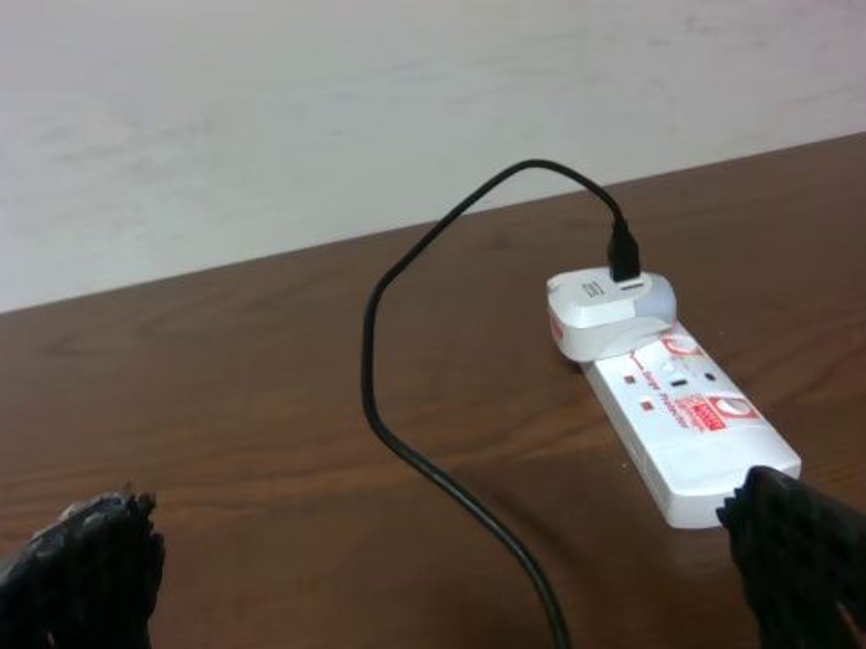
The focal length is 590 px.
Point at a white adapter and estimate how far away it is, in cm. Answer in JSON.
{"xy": [612, 316], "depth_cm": 32.4}
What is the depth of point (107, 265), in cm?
60.2
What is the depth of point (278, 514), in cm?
31.7
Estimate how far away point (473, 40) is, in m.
0.521
